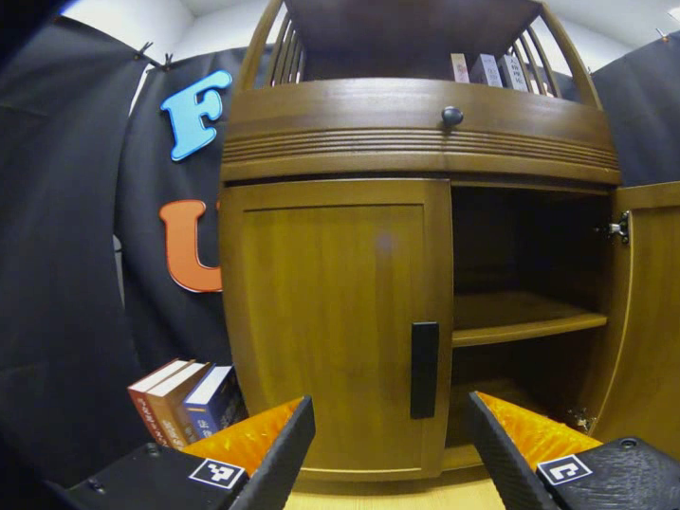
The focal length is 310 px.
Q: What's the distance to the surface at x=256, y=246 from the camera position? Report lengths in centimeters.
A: Its depth is about 33.2 centimeters.
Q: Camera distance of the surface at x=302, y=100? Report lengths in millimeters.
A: Approximately 332 millimeters.
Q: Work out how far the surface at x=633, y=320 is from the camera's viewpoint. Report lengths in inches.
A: Approximately 10.0 inches.
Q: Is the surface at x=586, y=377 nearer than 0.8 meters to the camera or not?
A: Yes
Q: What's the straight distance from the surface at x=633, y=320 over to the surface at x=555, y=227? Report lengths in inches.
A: My estimate is 10.5 inches.
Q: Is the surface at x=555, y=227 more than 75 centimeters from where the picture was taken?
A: No
